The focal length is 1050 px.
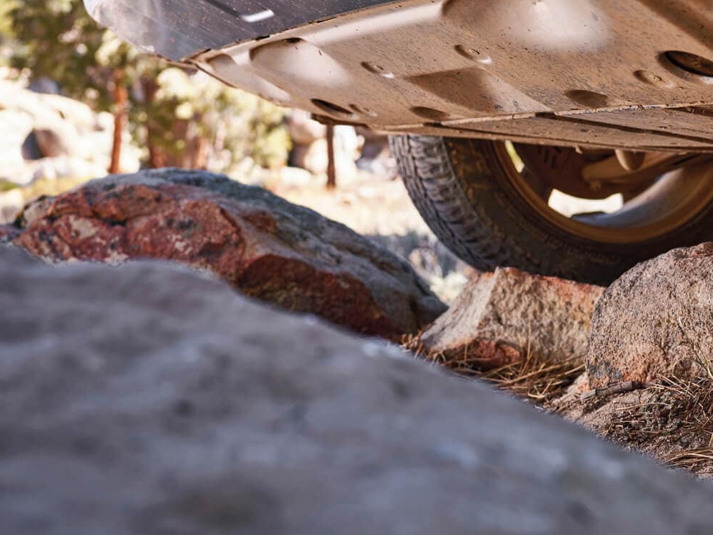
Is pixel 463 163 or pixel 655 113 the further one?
pixel 463 163

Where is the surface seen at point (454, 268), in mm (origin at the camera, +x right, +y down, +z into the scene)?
(608, 4, 6456)

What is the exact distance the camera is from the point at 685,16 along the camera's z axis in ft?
5.21

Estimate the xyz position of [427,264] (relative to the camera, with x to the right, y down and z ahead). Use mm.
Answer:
(441, -19, 6439)

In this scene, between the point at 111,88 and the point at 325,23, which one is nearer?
the point at 325,23

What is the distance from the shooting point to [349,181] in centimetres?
2656

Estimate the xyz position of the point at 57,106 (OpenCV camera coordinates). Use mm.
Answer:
(-10048, -5461, 35820)

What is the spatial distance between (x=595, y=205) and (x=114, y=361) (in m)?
14.2

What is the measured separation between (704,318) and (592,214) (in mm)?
1535

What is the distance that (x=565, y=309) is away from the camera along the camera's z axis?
9.87ft

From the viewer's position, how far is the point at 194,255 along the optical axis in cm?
324

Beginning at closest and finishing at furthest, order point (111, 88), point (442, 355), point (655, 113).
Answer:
point (655, 113) → point (442, 355) → point (111, 88)

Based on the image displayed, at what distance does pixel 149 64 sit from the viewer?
16175mm

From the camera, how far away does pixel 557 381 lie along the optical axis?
279cm

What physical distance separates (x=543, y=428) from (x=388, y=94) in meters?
1.62

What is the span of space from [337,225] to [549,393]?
4.69 ft

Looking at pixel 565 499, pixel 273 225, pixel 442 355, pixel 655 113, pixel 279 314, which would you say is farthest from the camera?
pixel 273 225

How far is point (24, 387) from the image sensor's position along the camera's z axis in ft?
2.86

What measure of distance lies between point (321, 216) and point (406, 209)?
9268mm

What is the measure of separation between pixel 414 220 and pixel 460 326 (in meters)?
7.93

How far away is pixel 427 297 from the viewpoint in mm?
3776

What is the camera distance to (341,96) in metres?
2.59

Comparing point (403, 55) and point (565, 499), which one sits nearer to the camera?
point (565, 499)
